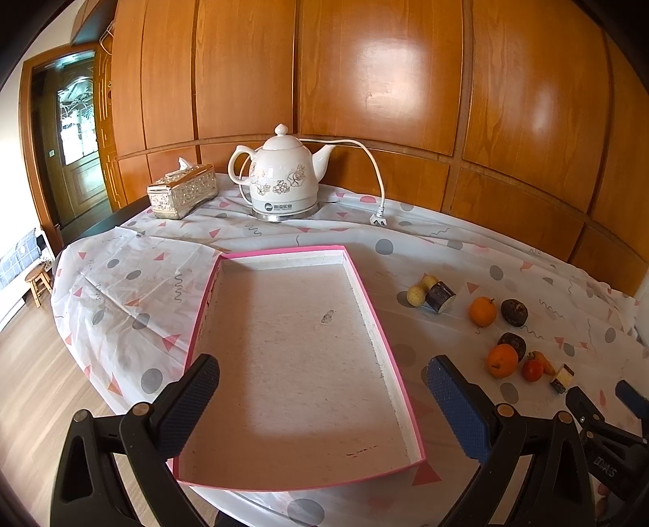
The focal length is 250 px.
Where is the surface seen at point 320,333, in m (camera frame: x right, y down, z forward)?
(-0.003, 0.056, 0.267)

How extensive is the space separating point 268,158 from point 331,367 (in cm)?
39.6

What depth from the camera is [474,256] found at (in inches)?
15.33

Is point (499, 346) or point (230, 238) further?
point (230, 238)

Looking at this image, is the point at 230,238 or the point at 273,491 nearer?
the point at 273,491

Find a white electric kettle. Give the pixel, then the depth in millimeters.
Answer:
[282, 178], 443 millimeters

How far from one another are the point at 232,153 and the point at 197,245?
402 mm

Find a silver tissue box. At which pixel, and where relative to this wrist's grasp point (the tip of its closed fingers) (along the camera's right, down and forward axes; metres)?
(183, 197), offset (-0.341, -0.243, 0.384)

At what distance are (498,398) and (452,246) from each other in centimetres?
27.8

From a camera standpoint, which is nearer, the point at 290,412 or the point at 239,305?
the point at 290,412

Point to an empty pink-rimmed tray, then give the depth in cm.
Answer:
(386,354), 22.1 cm

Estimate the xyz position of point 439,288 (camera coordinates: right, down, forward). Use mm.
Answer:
(147, 8, 291)

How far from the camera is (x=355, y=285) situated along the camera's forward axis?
1.032 feet

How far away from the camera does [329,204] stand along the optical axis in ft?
1.836

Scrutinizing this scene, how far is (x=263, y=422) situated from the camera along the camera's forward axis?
18.6 centimetres

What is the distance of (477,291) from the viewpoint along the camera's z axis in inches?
13.52

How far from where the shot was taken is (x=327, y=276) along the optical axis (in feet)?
1.138

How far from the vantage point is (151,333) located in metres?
0.254

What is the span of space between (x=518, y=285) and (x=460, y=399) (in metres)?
0.424

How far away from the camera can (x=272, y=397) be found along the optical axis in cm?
20.6
